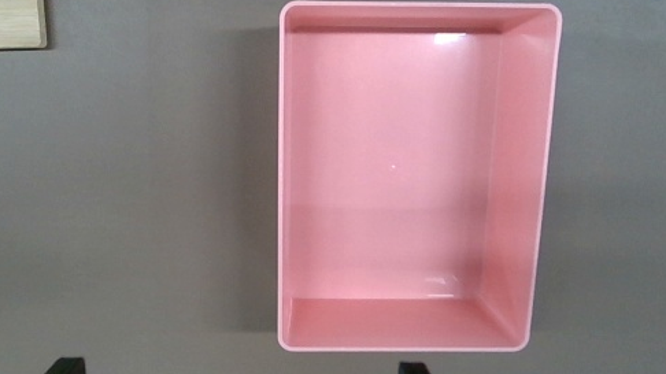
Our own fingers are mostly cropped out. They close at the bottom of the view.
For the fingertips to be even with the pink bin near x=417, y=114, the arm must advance 40.7 cm.
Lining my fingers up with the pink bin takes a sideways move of 15.8 cm right.
